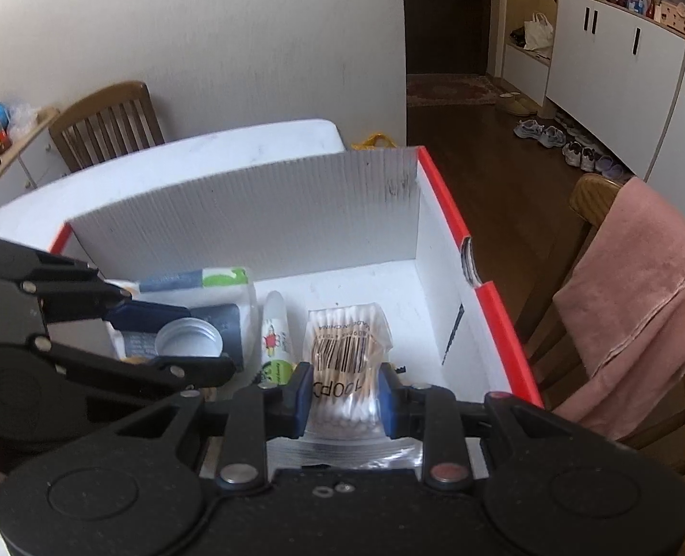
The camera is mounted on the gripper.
Q: Of the two, the spot at column 441, row 100 and the spot at column 74, row 377, which one is farther back? Answer in a sentence.
A: The more distant is the spot at column 441, row 100.
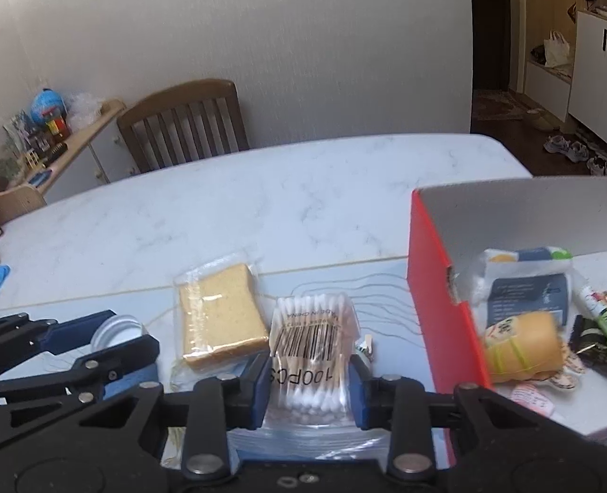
Q: Of the two, the spot at column 100, row 411 and the spot at column 508, row 231, which one is farther back? Answer in a sentence.
A: The more distant is the spot at column 508, row 231.
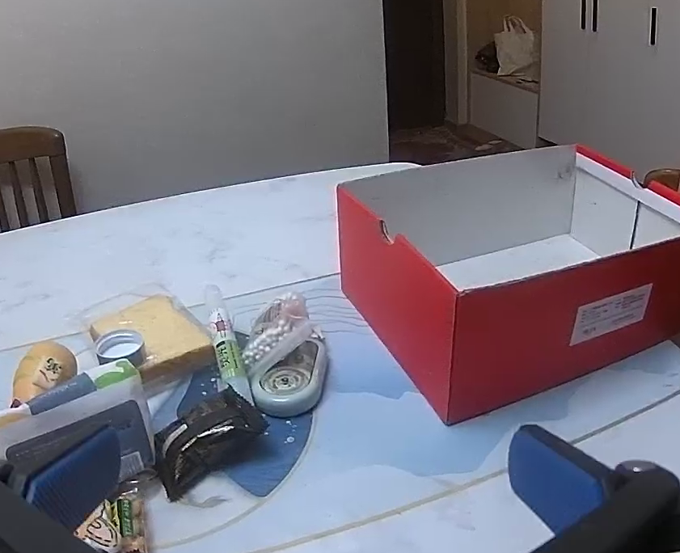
Q: Of the two, the spot at column 446, row 4 and the spot at column 164, row 441, which one is farther back? Answer in a sentence.
A: The more distant is the spot at column 446, row 4.
